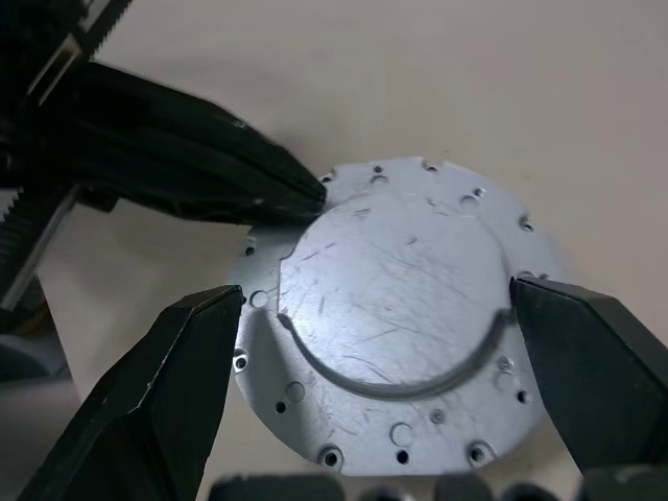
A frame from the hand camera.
camera to the point at (x=590, y=448) distance pls
Answer in a sentence. Its depth is about 0.071 m.
What's the camera depth reading for the point at (x=371, y=328)? Answer in a sentence. It's 0.098 m away.
I need to know: is the point at (x=229, y=282) over 0.3 m from the camera? Answer yes or no. No.
The point at (x=84, y=163): less than 0.2 m from camera? Answer yes or no. Yes.
Is the separation between the point at (x=90, y=180) and the camera under 0.05 m? Answer yes or no. No.
What distance is the point at (x=552, y=336) from the camera at? Answer in a sentence. It's 0.083 m away.
How far back from the lens is the point at (x=134, y=179)? Answer in a sentence. That's 0.101 m.
